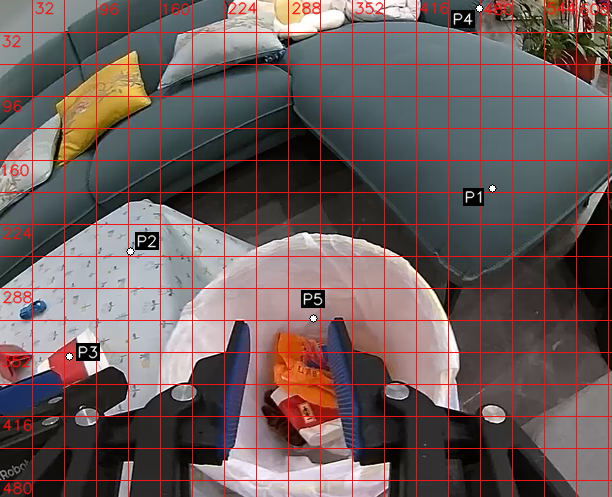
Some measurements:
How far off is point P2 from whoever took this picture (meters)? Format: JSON {"estimate_m": 0.434}
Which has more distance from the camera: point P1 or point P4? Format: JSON {"estimate": "point P4"}
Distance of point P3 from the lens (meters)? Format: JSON {"estimate_m": 0.284}
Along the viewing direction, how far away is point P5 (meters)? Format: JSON {"estimate_m": 0.414}
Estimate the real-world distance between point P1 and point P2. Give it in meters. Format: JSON {"estimate_m": 0.552}
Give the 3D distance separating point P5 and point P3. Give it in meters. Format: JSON {"estimate_m": 0.305}
